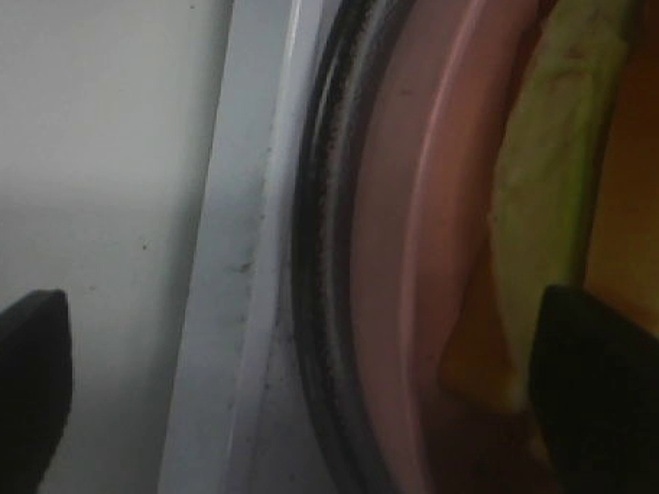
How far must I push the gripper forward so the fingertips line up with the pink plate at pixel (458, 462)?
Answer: Something like 40 mm.
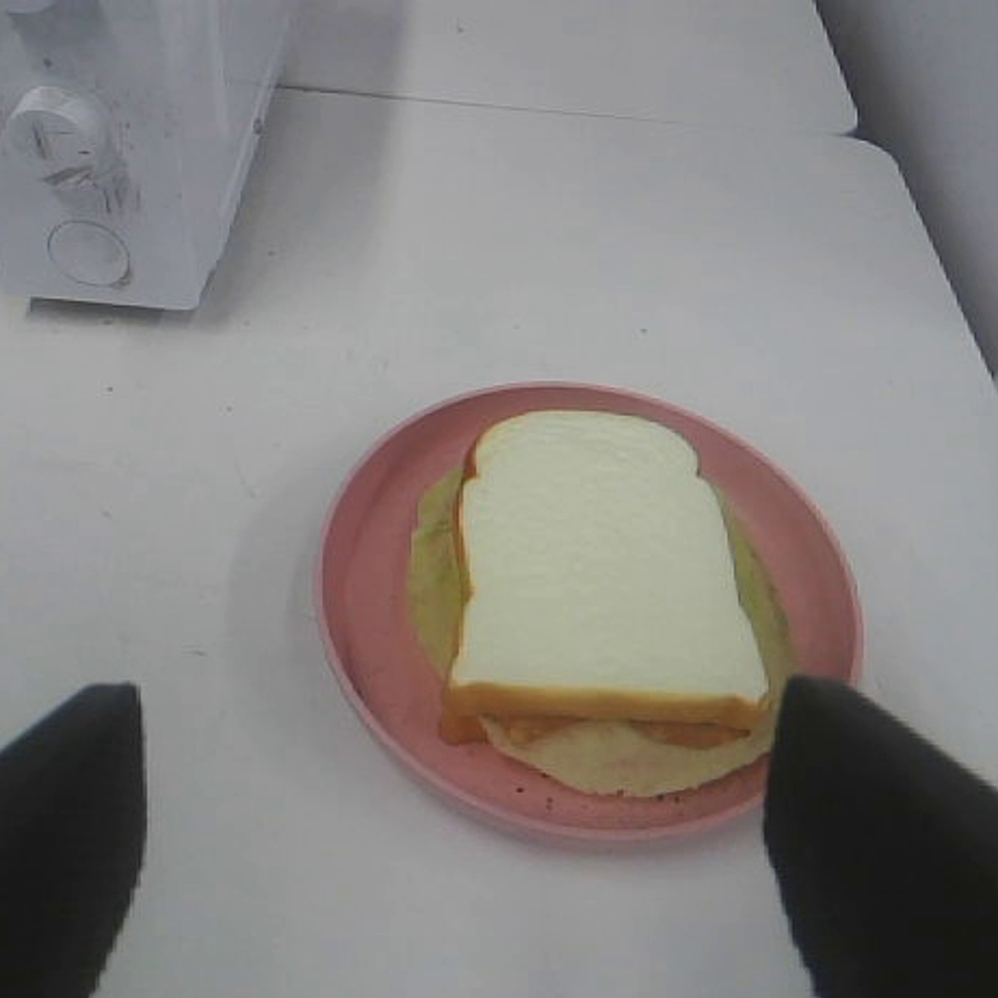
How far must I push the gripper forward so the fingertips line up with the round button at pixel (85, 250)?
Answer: Something like 401 mm.
